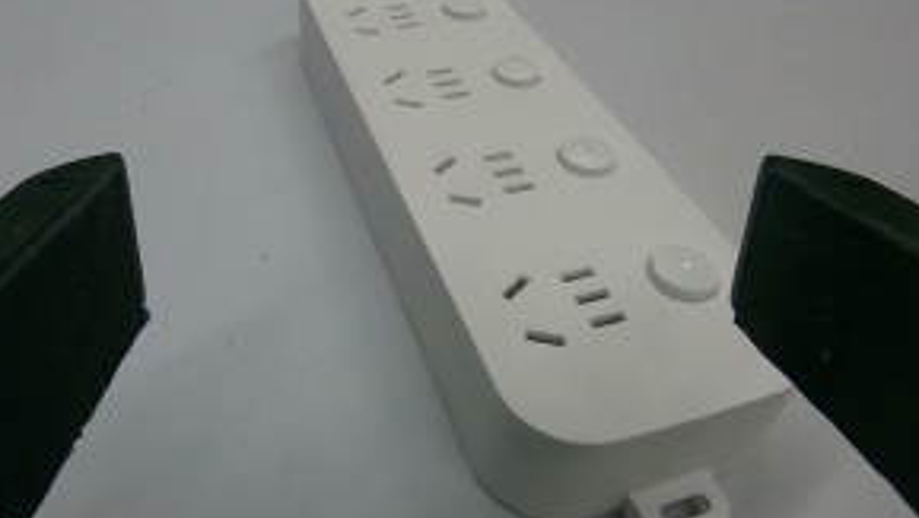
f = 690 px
In an unaltered print of this photo, which half, left or right, should you tell a friend to check for the round button @ (682, 268)?
(A) left (B) right
=> B
A tally swapped the sizes of the two items. Which item, the white plastic power strip or the round button @ (682, 268), did it record as the small one?
(A) the round button (B) the white plastic power strip
=> B
